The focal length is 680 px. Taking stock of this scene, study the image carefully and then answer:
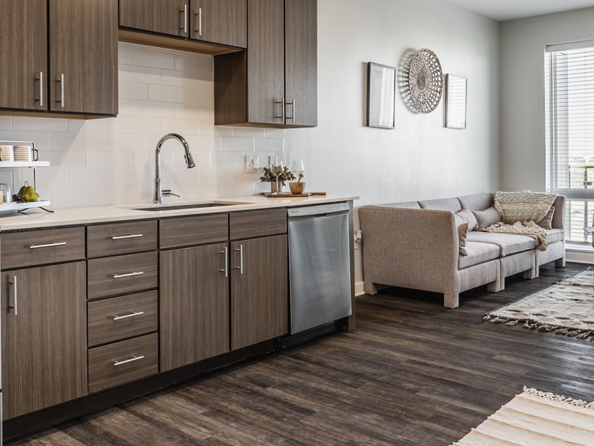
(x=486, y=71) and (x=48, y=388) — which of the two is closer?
(x=48, y=388)

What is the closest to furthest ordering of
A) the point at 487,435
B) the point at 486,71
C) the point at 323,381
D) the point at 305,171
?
the point at 487,435, the point at 323,381, the point at 305,171, the point at 486,71

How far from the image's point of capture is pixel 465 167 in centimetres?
697

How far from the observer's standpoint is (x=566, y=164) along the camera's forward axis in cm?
727

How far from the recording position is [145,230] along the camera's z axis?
9.78 ft

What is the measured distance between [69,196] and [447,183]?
423cm

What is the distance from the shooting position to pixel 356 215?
545 cm

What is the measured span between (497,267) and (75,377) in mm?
3700

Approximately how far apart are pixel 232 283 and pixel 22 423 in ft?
3.90

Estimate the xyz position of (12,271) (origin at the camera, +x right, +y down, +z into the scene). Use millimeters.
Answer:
(-1055, 181, 2511)

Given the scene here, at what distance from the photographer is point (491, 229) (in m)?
6.44

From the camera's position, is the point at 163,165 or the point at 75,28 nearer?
the point at 75,28

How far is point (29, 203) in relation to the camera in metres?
2.87

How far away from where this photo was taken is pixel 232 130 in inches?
168

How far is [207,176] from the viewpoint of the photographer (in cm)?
413

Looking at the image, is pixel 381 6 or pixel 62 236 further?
pixel 381 6

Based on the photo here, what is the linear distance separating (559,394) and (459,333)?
113 centimetres

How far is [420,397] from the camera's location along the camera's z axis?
303cm

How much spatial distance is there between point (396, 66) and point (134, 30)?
304cm

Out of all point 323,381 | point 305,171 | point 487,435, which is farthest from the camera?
point 305,171

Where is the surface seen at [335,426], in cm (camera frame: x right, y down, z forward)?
(15, 81, 270)

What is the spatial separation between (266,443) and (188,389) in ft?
2.43

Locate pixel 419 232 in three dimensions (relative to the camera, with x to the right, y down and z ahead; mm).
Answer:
(897, 68, 5013)
